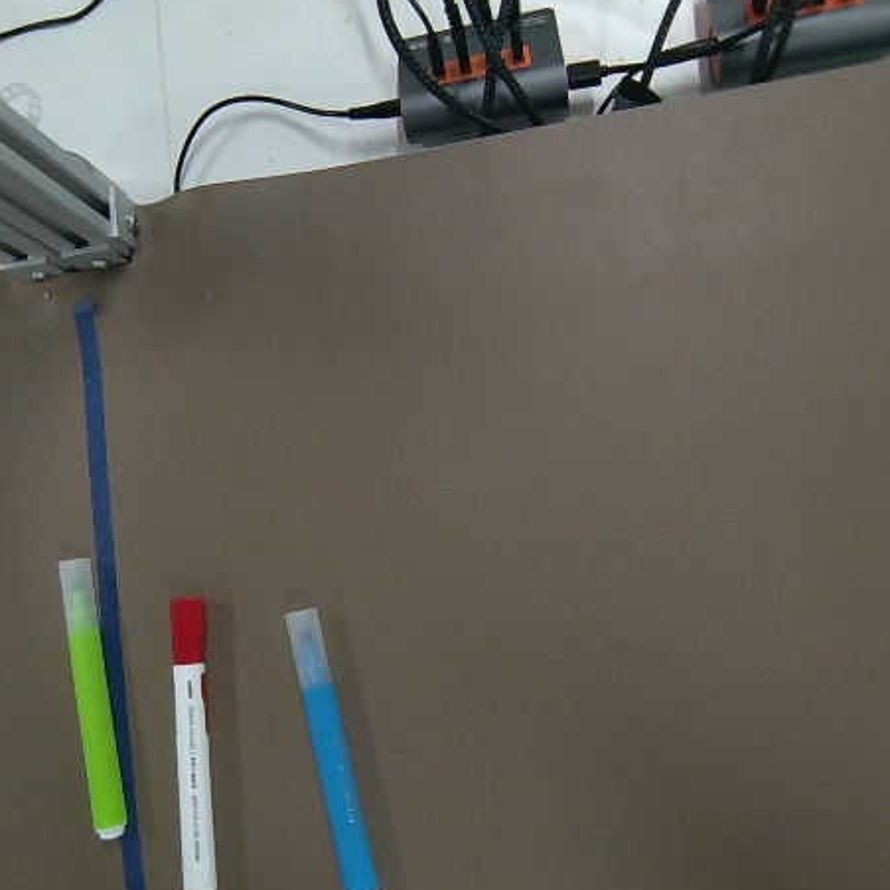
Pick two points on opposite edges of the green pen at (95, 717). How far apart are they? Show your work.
True size: about 13.1 cm
Endpoints: (73, 561), (112, 837)
Size in the image = sqrt((112 - 73)^2 + (837 - 561)^2) = 279 px
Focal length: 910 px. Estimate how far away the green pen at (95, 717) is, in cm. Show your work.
Depth = focal length * true size / size in the image = 910 * 13.1 / 279 = 42.7 cm
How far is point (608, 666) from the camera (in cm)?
40.1
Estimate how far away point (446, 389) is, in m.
0.427
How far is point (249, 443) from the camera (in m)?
0.444
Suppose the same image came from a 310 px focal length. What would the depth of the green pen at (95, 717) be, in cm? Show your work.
Depth = focal length * true size / size in the image = 310 * 13.1 / 279 = 14.6 cm
